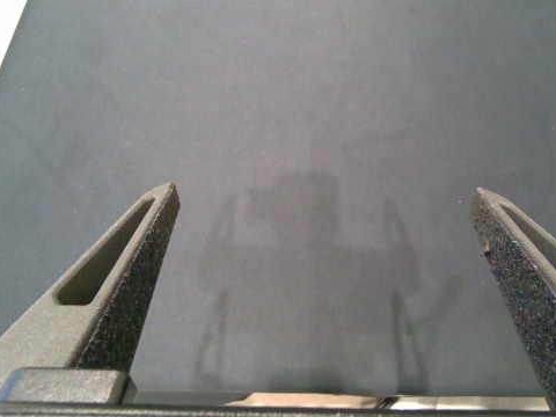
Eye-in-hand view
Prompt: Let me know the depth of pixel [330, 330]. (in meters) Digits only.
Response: 0.221

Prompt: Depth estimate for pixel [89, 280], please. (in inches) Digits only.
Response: 3.4

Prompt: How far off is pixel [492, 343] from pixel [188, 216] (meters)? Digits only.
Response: 0.203

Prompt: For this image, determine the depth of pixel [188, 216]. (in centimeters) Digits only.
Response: 25.3

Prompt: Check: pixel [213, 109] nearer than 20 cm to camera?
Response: No.

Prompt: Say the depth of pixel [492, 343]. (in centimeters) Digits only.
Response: 21.3

